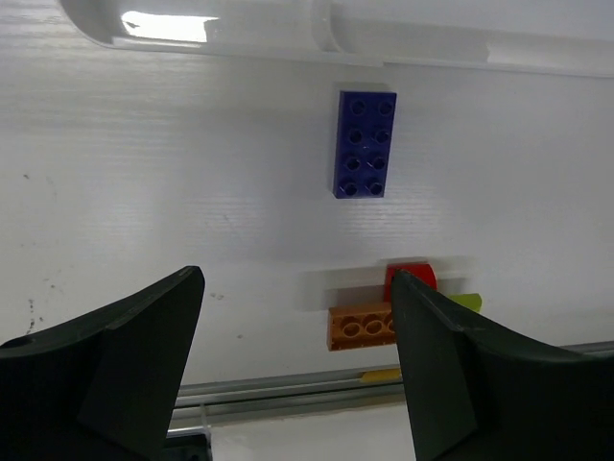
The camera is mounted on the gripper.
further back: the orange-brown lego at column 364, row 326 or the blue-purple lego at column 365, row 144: orange-brown lego
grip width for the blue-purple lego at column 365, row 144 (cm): 3.3
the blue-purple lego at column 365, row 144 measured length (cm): 6.3
